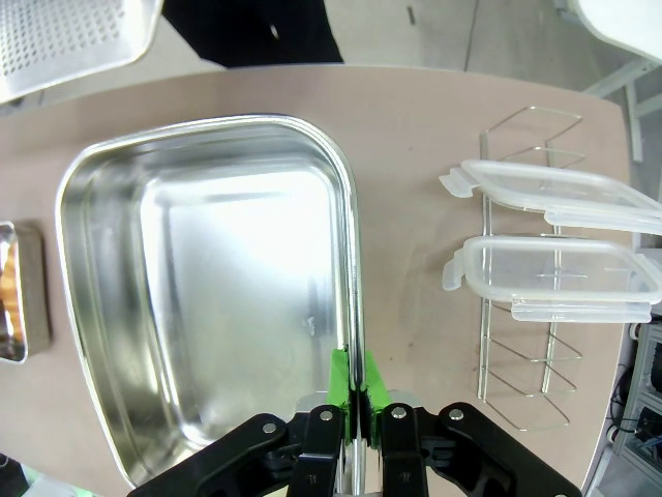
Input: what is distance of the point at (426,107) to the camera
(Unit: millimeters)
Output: 378 mm.
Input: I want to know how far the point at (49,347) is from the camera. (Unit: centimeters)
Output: 41.2 cm or so.
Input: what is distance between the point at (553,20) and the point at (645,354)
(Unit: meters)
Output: Roughly 1.439 m in a straight line.
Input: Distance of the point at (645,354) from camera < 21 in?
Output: Nope
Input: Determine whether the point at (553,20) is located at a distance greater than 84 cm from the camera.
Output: Yep
